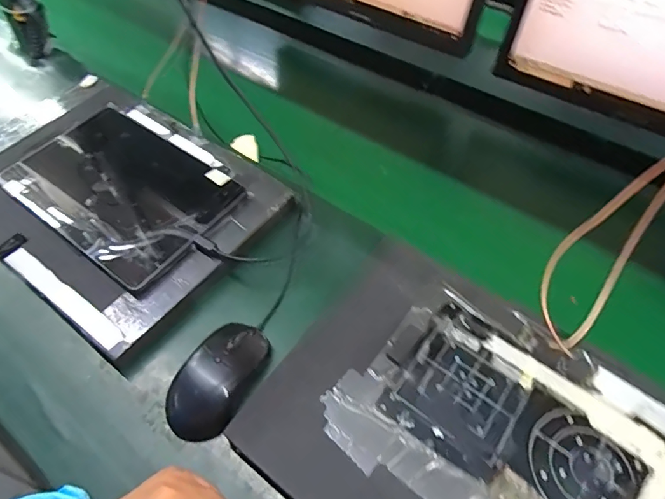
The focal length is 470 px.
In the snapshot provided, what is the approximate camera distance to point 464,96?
0.730 metres

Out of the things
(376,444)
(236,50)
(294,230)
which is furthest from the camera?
(236,50)

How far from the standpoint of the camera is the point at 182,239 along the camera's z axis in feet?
1.551

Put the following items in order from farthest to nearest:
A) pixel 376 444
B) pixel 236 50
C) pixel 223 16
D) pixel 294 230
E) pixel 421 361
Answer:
pixel 236 50 → pixel 223 16 → pixel 294 230 → pixel 421 361 → pixel 376 444

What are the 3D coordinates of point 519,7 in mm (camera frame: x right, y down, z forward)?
(233, -303, 588)

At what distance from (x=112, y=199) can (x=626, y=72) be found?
626mm

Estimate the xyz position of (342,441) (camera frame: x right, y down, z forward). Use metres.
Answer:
(0.008, 0.155, 0.382)

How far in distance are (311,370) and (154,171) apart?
293 millimetres

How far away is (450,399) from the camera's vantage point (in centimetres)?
40.6

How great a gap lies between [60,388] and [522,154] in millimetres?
682

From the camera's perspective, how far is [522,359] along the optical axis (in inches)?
16.87

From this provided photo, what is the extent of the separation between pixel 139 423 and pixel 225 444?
0.256 ft

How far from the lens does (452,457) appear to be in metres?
0.381

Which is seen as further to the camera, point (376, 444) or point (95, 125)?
point (95, 125)

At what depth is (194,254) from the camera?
0.468 meters

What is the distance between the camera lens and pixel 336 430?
0.386 meters

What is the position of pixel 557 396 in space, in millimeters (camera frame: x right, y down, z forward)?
(191, 125, 412)

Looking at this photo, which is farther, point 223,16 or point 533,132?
point 223,16

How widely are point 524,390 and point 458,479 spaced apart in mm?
98

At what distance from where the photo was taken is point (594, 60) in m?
0.592

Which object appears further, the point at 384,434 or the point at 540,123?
the point at 540,123

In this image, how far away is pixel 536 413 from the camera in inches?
15.84

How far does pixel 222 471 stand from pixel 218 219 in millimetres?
243
